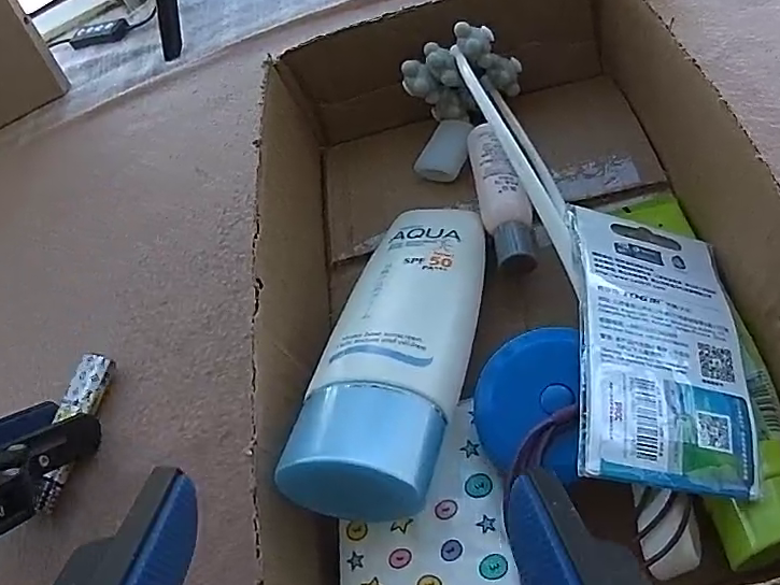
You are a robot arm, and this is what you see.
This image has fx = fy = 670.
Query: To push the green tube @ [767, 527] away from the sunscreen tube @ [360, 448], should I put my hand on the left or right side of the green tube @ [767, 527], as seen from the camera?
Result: Left
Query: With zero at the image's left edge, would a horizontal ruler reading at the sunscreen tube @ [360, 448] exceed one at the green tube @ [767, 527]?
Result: No
